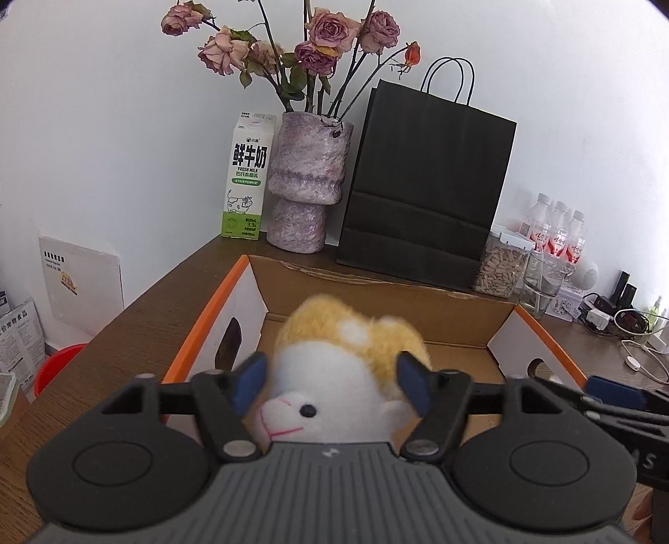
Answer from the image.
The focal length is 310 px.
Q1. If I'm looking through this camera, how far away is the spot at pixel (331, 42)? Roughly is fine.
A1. 33cm

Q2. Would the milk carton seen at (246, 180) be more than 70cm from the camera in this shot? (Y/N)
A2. N

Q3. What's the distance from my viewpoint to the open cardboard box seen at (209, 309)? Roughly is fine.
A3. 21cm

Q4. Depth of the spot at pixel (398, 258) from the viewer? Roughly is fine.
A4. 53cm

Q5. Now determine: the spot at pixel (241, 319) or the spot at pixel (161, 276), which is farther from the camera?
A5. the spot at pixel (161, 276)

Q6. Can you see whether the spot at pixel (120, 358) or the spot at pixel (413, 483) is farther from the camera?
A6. the spot at pixel (120, 358)

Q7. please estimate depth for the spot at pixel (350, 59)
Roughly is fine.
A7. 45cm

